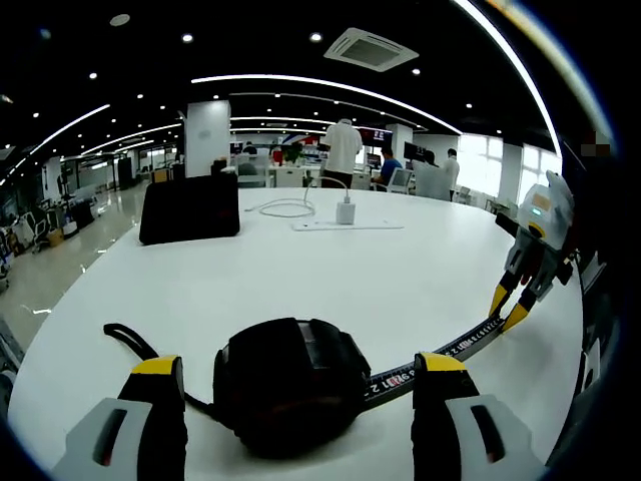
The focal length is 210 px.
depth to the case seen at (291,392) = 66 mm
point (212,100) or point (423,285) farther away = point (212,100)
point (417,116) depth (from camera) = 4623 mm
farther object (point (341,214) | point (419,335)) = point (341,214)
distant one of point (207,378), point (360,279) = point (360,279)
